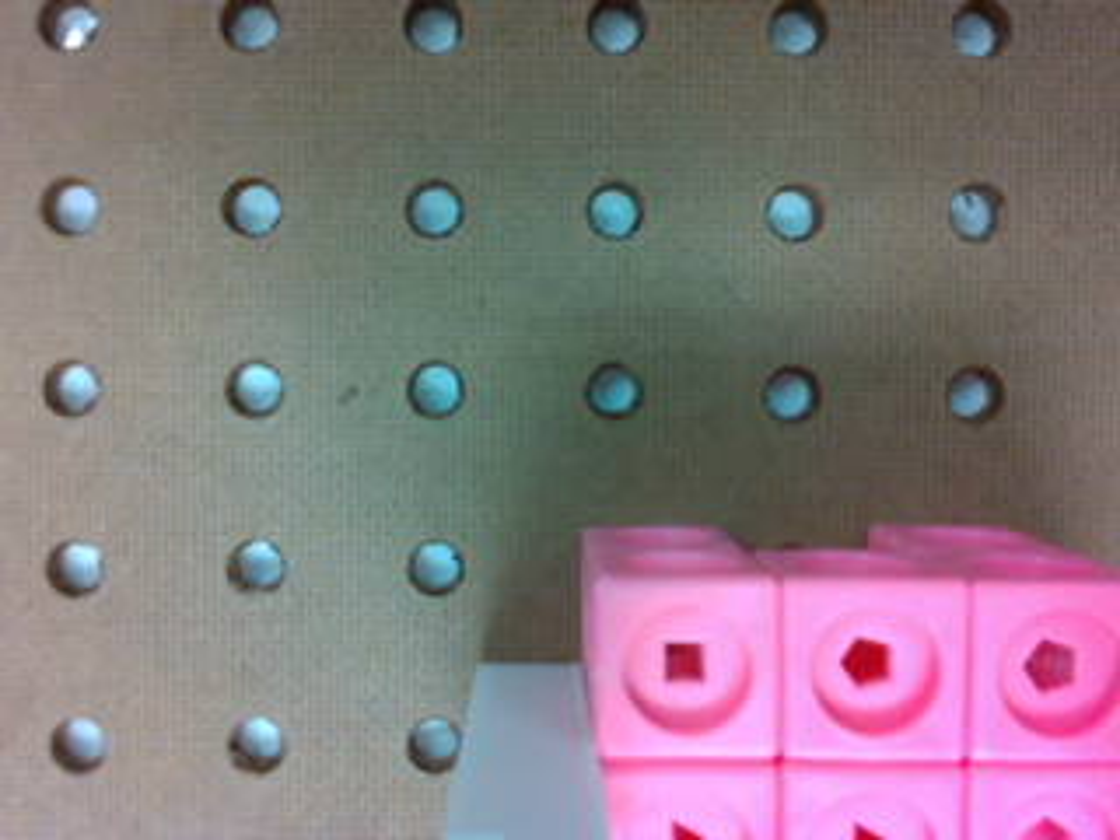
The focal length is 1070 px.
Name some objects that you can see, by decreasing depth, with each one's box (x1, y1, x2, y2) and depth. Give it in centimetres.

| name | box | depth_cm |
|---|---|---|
| pink plastic block | [872, 525, 1120, 763] | 11.3 |
| pink plastic block | [756, 550, 970, 763] | 11.1 |
| pink plastic block | [966, 766, 1120, 840] | 11.0 |
| pink plastic block | [581, 528, 777, 760] | 10.9 |
| pink plastic block | [780, 763, 966, 840] | 10.9 |
| pink plastic block | [602, 763, 777, 840] | 10.9 |

